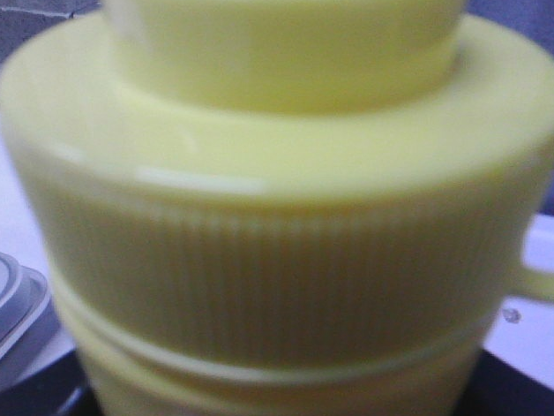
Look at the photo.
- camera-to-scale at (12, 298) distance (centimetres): 20.1
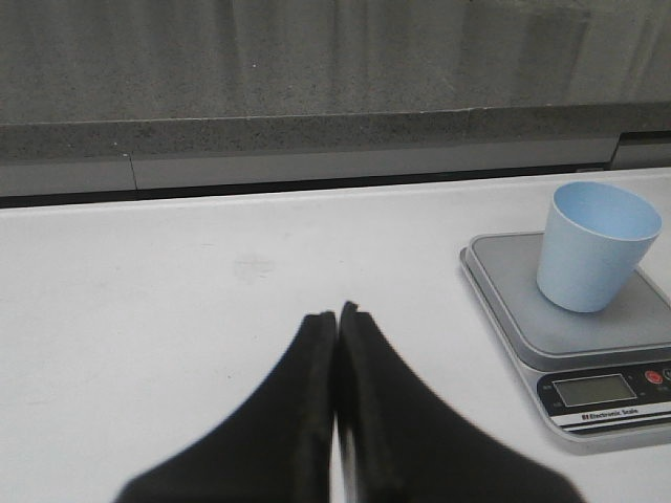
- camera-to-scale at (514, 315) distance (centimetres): 40.3
